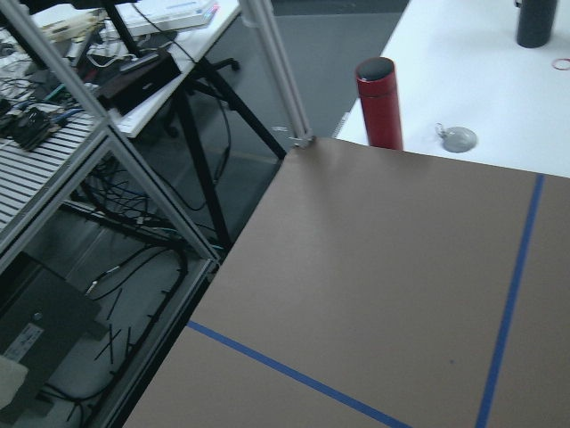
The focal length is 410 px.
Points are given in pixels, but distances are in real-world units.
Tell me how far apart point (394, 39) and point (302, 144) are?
1.233 ft

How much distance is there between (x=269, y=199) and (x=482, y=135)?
37.1 cm

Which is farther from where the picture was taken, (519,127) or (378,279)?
(519,127)

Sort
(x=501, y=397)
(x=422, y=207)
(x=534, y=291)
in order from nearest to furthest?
(x=501, y=397) < (x=534, y=291) < (x=422, y=207)

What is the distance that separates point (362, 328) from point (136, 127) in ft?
2.512

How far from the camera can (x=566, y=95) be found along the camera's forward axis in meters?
0.698

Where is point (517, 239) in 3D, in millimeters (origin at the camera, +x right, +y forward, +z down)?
(302, 537, 31)

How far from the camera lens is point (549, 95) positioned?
0.701 meters

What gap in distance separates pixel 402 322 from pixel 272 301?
0.594 ft

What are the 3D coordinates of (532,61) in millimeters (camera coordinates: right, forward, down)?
(457, 762, -285)

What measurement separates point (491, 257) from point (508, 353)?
4.91 inches

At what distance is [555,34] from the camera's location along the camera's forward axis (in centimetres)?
78.5

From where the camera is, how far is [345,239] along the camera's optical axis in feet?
2.024

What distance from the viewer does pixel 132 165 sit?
98.4cm

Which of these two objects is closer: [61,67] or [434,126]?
[434,126]

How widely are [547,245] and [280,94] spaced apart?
43.4 centimetres

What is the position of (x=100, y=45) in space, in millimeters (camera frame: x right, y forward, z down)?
(-549, 1224, -504)

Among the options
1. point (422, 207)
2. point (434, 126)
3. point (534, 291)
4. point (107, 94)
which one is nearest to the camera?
point (534, 291)

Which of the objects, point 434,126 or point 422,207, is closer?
point 422,207

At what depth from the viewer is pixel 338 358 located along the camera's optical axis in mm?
517

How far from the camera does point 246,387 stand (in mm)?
531

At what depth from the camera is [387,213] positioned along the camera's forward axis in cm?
62.3

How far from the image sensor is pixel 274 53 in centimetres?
61.3
